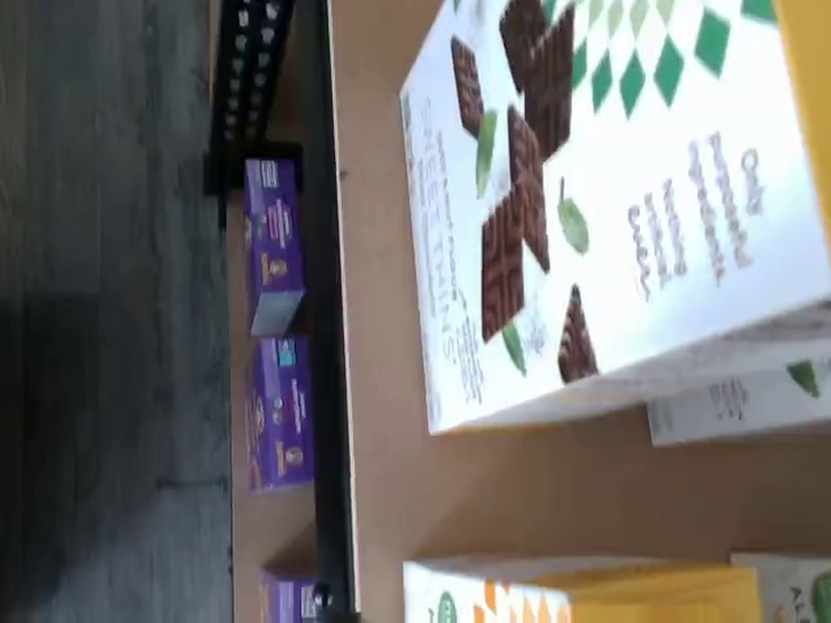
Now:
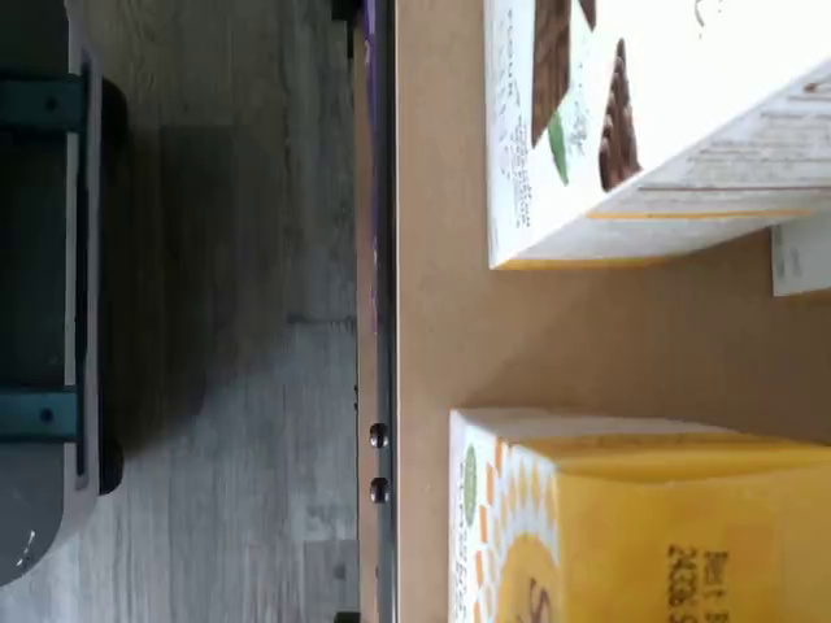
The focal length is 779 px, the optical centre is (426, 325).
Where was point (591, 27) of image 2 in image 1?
[544, 270]
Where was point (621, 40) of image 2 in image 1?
[575, 285]
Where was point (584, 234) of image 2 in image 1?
[529, 409]
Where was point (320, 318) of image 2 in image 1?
[190, 481]
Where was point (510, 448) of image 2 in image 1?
[507, 588]
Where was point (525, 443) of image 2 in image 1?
[518, 582]
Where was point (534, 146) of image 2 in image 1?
[486, 341]
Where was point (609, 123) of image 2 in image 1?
[567, 338]
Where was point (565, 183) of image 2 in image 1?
[523, 373]
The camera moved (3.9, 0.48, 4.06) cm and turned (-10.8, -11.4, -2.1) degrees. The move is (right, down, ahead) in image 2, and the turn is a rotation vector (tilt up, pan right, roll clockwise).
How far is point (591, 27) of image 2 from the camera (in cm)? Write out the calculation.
In image 1: (544, 270)
Lens distortion: small
With the camera's turn undone = (544, 270) rotated by (10.8, 11.4, 2.1) degrees = (722, 119)
Shift in x = 722 − 591 = 131 px
Pixels from centre = 722 − 426 = 296 px
Depth = (focal length × move right − pixels from centre × move ahead) ÷ shift = (779 × 3.9 − 296 × 4.06) ÷ 131 = (3038.1 − 1201.76) ÷ 131 = 1836.34 ÷ 131 = 14.0 cm
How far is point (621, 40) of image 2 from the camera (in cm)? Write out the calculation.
In image 1: (575, 285)
Lens distortion: small
With the camera's turn undone = (575, 285) rotated by (10.8, 11.4, 2.1) degrees = (756, 136)
Shift in x = 756 − 621 = 135 px
Pixels from centre = 756 − 426 = 330 px
Depth = (focal length × move right − pixels from centre × move ahead) ÷ shift = (779 × 3.9 − 330 × 4.06) ÷ 135 = (3038.1 − 1339.8) ÷ 135 = 1698.3 ÷ 135 = 12.6 cm
